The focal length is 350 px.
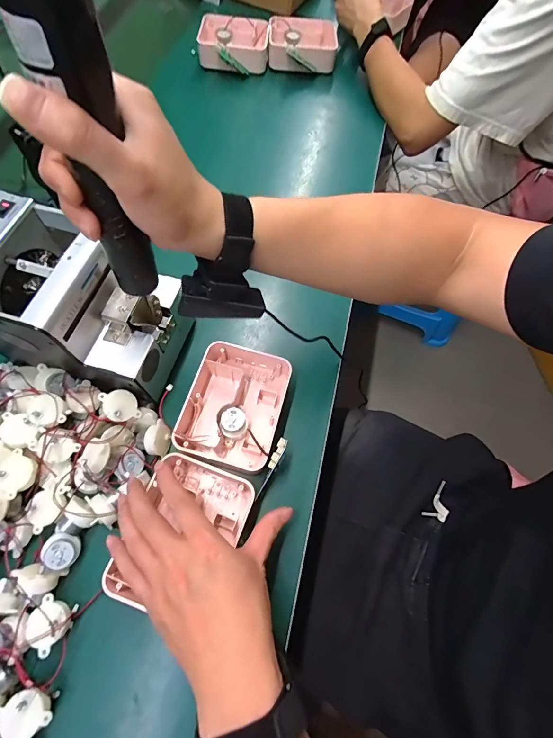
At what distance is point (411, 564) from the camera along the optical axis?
427 millimetres

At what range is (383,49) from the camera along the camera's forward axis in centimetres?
58.7

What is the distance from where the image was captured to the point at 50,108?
163 mm

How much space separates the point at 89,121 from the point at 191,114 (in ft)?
2.00

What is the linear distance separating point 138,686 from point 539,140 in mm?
963

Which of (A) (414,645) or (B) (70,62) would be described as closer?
(B) (70,62)

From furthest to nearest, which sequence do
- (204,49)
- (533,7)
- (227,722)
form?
(204,49), (533,7), (227,722)

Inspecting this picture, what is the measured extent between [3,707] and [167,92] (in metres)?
0.86

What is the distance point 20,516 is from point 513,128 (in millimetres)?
847

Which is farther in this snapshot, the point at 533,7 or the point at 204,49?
the point at 204,49

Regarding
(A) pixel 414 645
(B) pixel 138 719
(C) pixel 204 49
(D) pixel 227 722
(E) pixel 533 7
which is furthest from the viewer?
(C) pixel 204 49

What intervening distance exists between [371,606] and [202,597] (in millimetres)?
254

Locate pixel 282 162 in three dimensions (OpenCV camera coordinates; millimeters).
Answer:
(10, -355, 607)

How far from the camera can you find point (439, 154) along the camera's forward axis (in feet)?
2.62

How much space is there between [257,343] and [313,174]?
319 millimetres

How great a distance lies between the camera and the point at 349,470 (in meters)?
0.51

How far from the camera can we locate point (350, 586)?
41.8cm

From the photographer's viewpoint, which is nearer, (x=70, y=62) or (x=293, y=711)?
(x=70, y=62)

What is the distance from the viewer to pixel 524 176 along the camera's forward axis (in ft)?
2.27

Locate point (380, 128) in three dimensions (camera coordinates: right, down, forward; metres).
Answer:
(0.186, -0.431, 0.632)

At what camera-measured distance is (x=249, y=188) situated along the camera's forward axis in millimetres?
635

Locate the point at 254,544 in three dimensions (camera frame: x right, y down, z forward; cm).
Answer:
(-1.8, 15.0, 30.1)

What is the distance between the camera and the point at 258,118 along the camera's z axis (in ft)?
2.17
